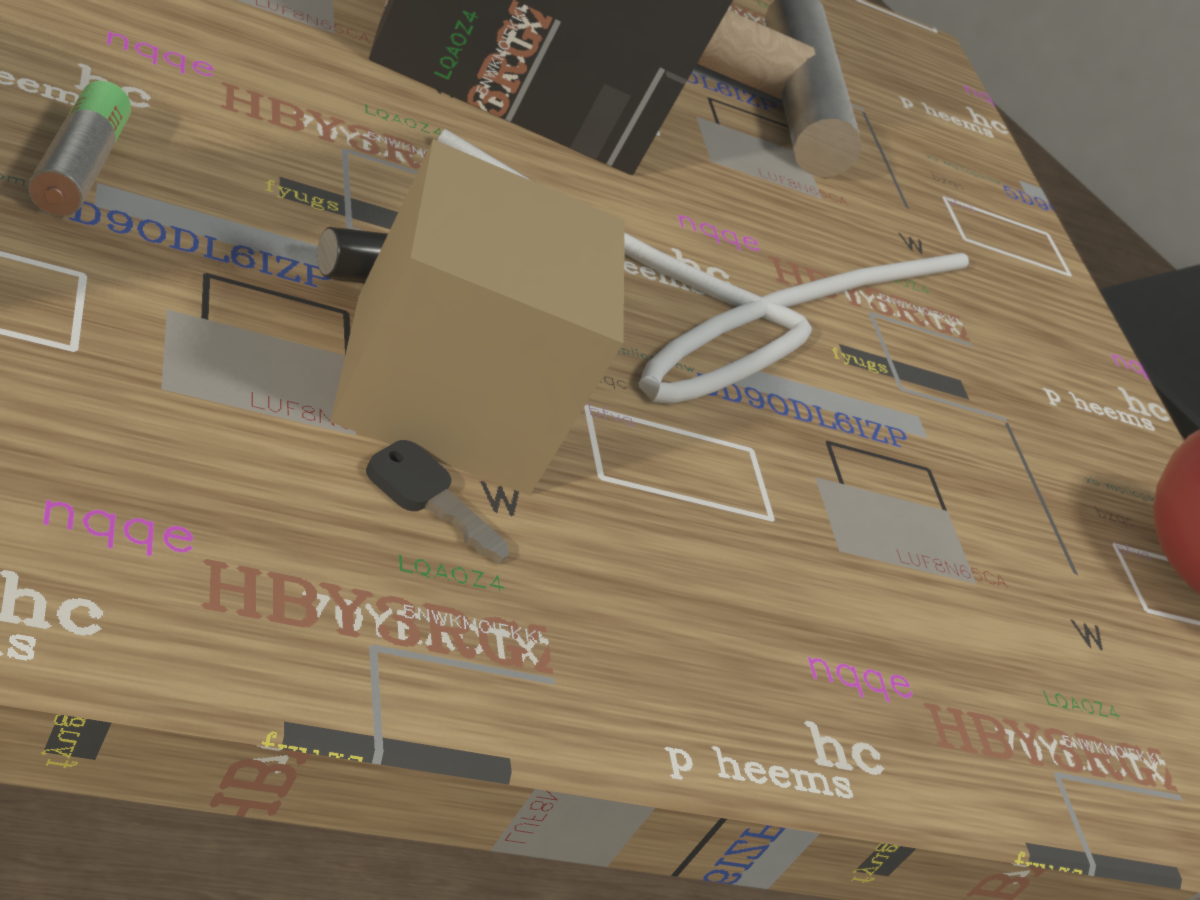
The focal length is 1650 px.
1. Which lies at a shorter distance from the camera: the battery at (x=79, y=149) or pixel (x=798, y=35)?
The battery at (x=79, y=149), it seems.
2. What's the straight distance from the key at (x=431, y=492) over to the cube at (x=484, y=320)?
roughly 4.7 centimetres
3. Report the depth value at pixel (x=873, y=545).
49.9 centimetres.
4. Find which of pixel (x=737, y=27) and the key at (x=431, y=492) lies farther from the camera.
Probably pixel (x=737, y=27).
